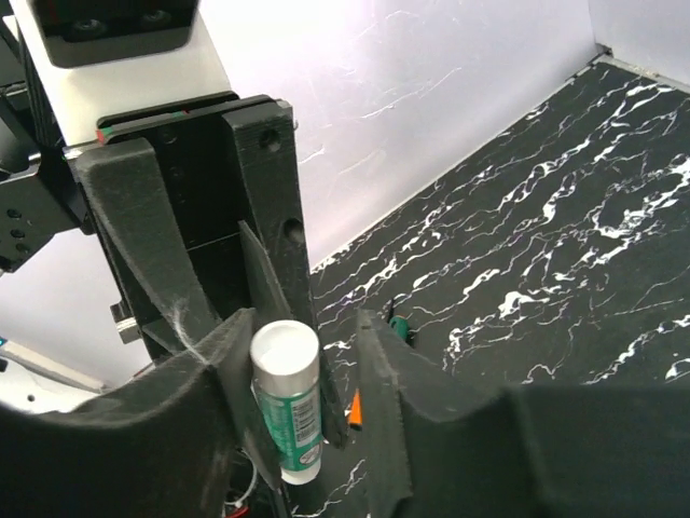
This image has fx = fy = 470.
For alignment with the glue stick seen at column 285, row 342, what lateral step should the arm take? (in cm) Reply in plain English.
Centering the tool tip on the glue stick calls for a sideways translation of 0.5 cm to the left.

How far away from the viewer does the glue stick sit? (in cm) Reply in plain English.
The glue stick sits 13.6 cm from the camera.

